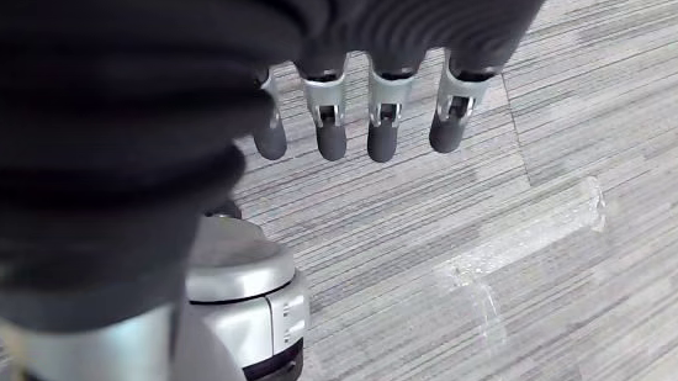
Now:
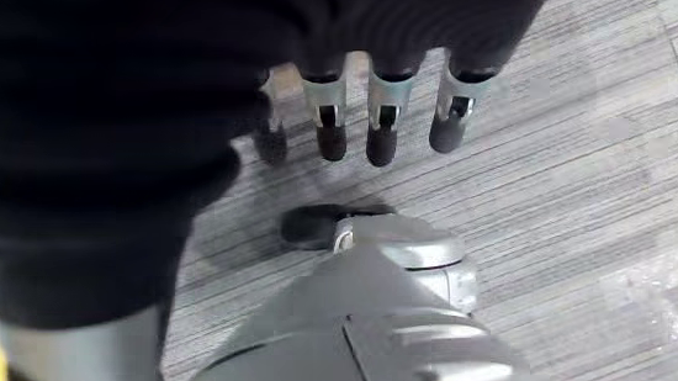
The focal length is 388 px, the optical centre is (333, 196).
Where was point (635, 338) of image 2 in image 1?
[460, 320]
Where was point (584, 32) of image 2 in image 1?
hidden
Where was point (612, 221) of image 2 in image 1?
[444, 215]
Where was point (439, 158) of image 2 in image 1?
[291, 151]
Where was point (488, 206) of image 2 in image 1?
[339, 202]
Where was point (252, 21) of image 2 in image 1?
on the gripper
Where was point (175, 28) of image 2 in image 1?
on the gripper
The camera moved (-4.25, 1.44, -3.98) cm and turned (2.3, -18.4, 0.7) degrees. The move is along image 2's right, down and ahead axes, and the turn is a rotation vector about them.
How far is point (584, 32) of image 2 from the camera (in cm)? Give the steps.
Same point in image 1: hidden, so can't triangulate
Depth by eye ≈ 57.1 cm
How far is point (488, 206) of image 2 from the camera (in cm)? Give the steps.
Same point in image 1: (339, 202)
Lens distortion: small
With the camera's turn undone = (339, 202) rotated by (-2.3, 18.4, -0.7) degrees = (469, 218)
Shift in x = 469 - 488 = -19 px
Pixels from centre = 469 - 333 = 136 px
Depth = (focal length × move right - pixels from centre × move ahead) / shift = (388 × (-4.25) - 136 × (-3.98)) / (-19) = (-1649 - (-541.28)) / (-19) = -1107.72 / (-19) = 58.3 cm
